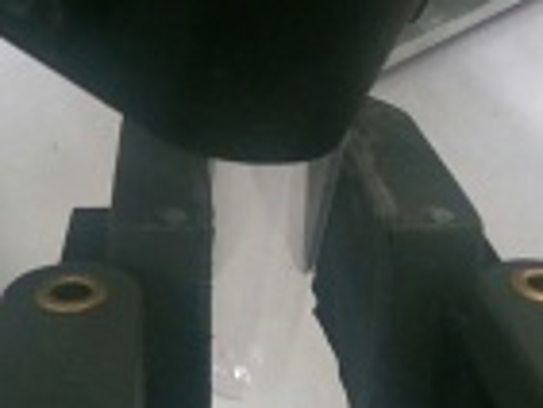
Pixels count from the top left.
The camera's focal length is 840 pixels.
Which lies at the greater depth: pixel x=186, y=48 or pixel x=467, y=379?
Pixel x=467, y=379.

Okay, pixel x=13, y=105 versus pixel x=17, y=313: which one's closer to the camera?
Pixel x=17, y=313.

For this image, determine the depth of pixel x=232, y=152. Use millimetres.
60 millimetres.

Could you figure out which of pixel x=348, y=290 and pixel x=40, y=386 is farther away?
Pixel x=348, y=290.

